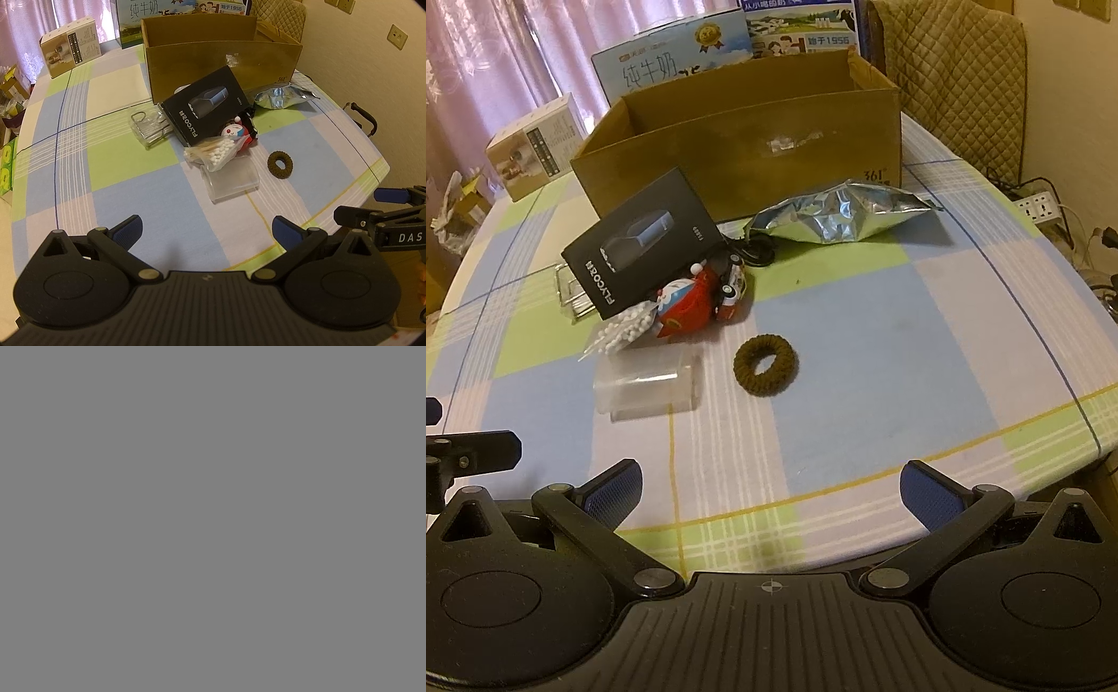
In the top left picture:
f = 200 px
What's the distance to the point at x=322, y=204 from the camera position? (in m)
0.282 meters
As seen in the photo, which lies farther from the camera: the swab bag near x=213, y=153 or the worktop near x=80, y=149?
The worktop
Which lies at the greater depth: the point at x=292, y=30 or the point at x=51, y=264?
The point at x=292, y=30
Which has the larger distance to the camera, the point at x=161, y=233 or the point at x=288, y=57?
The point at x=288, y=57
Tell me the distance between the camera and the point at x=130, y=148. (in m)
0.317 meters
What's the distance to the point at x=64, y=179 from the camera position? (in m)
0.273 meters
Between the point at x=64, y=179 and the worktop near x=80, y=149, what's the distance? (in m)
0.065 meters
